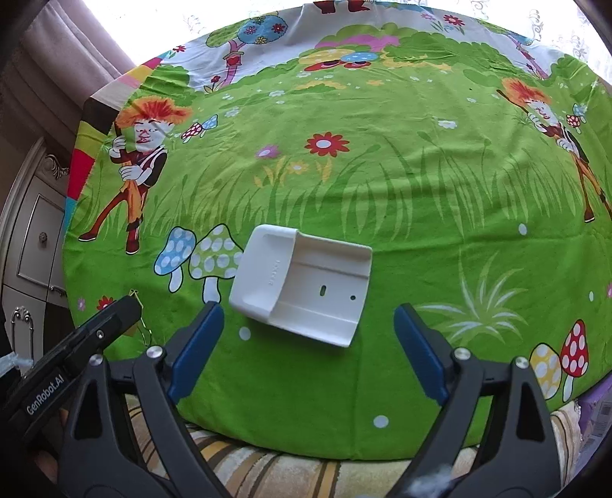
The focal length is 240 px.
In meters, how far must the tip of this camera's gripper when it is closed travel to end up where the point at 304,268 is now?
0.036

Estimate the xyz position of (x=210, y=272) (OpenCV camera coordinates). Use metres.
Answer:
(-0.080, 0.028, 0.178)

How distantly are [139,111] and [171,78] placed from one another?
0.104 metres

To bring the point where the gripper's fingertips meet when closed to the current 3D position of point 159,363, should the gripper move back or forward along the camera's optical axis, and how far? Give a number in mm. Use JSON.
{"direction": "back", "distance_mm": 67}

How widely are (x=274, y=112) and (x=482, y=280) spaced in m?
0.263

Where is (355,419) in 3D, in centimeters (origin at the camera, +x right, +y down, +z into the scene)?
(2.9, 11.7, 11.7)

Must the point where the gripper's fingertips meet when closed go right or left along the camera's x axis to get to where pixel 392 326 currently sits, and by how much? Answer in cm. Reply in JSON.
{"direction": "right", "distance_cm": 5.1}

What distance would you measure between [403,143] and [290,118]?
0.122m

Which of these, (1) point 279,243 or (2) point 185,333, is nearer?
(2) point 185,333

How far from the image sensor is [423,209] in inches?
6.30

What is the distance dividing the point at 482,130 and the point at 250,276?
0.256 meters

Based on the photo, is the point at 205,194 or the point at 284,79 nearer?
the point at 205,194

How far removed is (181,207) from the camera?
21.5cm

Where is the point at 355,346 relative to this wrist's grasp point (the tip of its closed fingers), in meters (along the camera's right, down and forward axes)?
(0.028, 0.032, 0.007)

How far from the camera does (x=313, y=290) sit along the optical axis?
155 mm

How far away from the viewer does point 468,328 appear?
122mm

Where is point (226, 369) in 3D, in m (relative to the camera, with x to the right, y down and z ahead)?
(-0.061, 0.095, 0.145)

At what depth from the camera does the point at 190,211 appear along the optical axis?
8.27 inches

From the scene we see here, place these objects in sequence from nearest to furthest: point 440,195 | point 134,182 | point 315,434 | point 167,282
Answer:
point 315,434
point 440,195
point 167,282
point 134,182

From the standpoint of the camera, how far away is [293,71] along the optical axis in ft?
0.922

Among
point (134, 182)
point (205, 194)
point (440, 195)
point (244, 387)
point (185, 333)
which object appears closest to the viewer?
point (185, 333)

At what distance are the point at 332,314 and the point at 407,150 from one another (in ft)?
0.490

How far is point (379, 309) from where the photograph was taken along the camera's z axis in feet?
0.466

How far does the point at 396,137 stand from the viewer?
0.191 m

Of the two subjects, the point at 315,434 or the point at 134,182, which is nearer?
the point at 315,434

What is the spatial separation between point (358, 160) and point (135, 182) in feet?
0.941

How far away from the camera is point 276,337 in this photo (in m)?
0.148
